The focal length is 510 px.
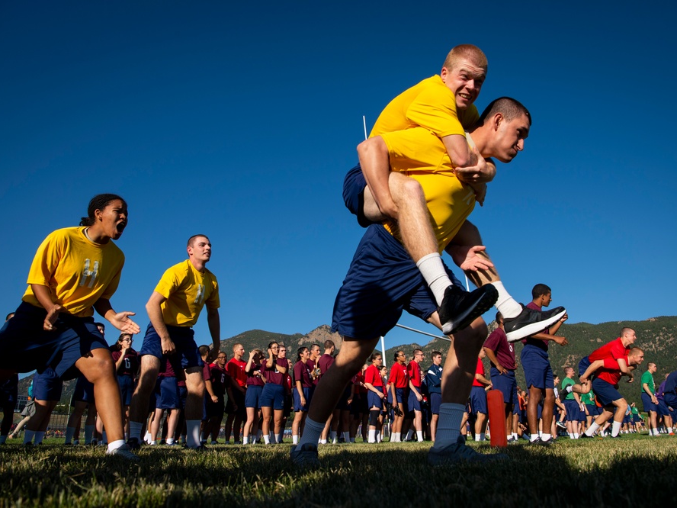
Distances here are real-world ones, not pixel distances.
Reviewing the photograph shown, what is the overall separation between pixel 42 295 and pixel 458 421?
3522 millimetres

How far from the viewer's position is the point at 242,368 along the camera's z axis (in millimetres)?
14958

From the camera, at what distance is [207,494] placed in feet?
6.25

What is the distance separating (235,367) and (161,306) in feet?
28.2

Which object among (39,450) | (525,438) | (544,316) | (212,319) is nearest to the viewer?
(544,316)

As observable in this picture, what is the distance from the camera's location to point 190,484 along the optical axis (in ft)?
7.20

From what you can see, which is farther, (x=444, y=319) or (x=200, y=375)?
(x=200, y=375)

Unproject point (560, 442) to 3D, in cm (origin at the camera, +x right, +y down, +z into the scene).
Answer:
(366, 309, 830)

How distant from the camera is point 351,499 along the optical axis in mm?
1785

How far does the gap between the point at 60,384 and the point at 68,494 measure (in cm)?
790

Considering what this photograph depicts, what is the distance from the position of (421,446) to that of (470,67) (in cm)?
556

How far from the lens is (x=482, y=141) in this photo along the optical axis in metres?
3.67

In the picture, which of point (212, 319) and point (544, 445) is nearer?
point (544, 445)

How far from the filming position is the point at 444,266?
3.04 metres

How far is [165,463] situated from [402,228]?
2195mm

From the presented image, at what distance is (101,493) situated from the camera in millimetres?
1825

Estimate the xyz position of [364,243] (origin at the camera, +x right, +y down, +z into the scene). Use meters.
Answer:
(0.20, -0.08, 3.85)

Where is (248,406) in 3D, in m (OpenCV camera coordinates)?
(-2.18, 3.70, 12.45)

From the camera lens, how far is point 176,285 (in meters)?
6.66

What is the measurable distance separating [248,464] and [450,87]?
2883 mm

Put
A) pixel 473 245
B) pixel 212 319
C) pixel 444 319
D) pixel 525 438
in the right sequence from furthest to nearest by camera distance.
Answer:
pixel 525 438 > pixel 212 319 > pixel 473 245 > pixel 444 319

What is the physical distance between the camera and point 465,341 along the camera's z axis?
3.68 metres

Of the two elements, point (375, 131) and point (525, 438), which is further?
point (525, 438)
